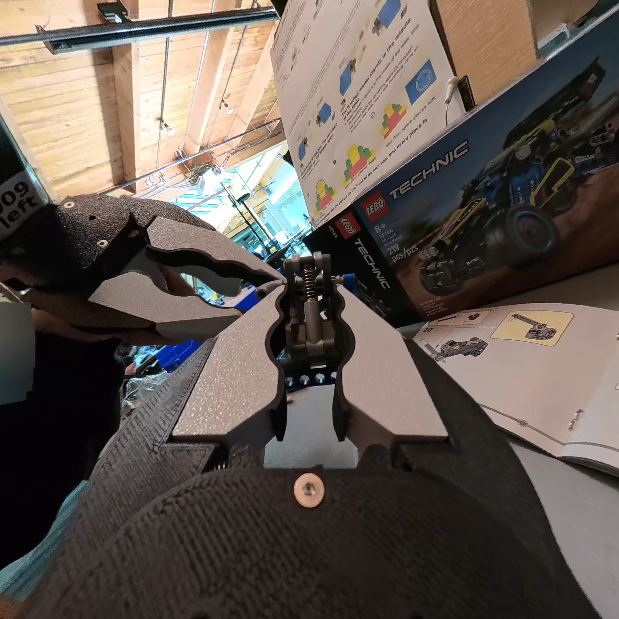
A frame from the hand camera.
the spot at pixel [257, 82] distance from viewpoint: 185.1 inches
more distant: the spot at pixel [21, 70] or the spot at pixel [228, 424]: the spot at pixel [21, 70]
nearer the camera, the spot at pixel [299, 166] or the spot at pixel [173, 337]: the spot at pixel [173, 337]
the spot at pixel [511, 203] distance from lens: 7.4 inches
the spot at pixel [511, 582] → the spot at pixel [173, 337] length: 6.1 inches
